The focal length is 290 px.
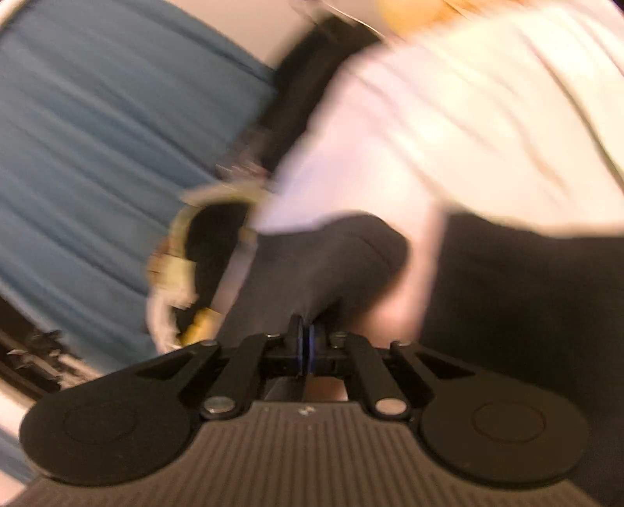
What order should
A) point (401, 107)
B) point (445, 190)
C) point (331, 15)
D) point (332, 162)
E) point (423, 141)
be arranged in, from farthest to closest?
point (331, 15) → point (332, 162) → point (401, 107) → point (423, 141) → point (445, 190)

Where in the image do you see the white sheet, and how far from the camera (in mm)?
(448, 117), 208 mm

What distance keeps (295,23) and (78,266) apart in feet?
4.677

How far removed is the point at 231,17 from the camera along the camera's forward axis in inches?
40.49

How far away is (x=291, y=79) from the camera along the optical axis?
1212mm

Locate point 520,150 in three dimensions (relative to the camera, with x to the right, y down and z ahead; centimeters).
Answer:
(14.4, -6.9, 14.9)

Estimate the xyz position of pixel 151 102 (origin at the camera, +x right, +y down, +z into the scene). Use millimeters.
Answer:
(-723, -701, 1080)

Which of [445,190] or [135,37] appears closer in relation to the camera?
[445,190]

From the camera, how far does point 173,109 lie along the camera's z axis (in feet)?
3.742

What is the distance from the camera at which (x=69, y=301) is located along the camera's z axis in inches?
38.16

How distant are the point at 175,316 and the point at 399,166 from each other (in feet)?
2.924

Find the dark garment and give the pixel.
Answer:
(323, 265)

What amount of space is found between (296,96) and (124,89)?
93.2 centimetres

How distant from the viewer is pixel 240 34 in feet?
3.745

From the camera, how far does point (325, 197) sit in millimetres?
292

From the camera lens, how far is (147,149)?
1109 millimetres

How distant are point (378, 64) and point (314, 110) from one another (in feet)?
1.304

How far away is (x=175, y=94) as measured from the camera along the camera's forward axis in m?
1.132

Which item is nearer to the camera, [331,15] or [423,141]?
[423,141]
